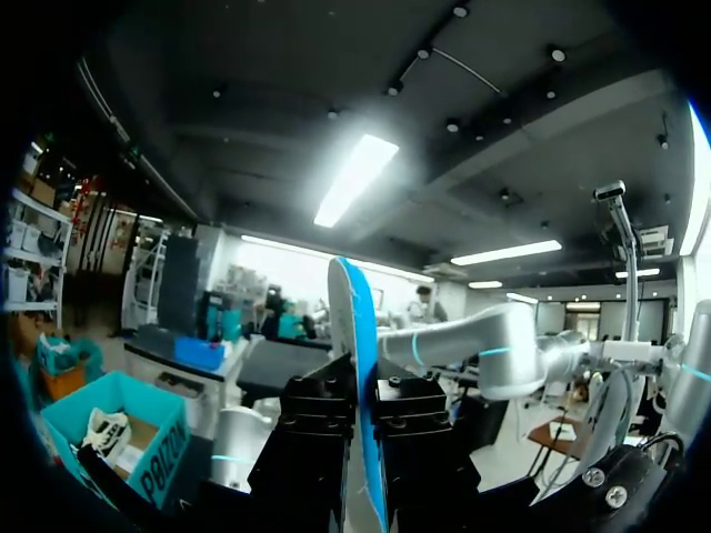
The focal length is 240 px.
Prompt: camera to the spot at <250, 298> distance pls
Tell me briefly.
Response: Roughly 4.73 m.

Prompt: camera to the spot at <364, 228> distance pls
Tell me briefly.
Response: Roughly 4.23 m.

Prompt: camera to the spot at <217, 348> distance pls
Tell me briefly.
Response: Roughly 1.20 m.

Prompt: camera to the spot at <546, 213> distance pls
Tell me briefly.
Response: Roughly 2.70 m.

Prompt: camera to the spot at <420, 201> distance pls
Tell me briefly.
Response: Roughly 2.95 m.

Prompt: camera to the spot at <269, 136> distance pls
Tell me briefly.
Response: Roughly 2.37 m.

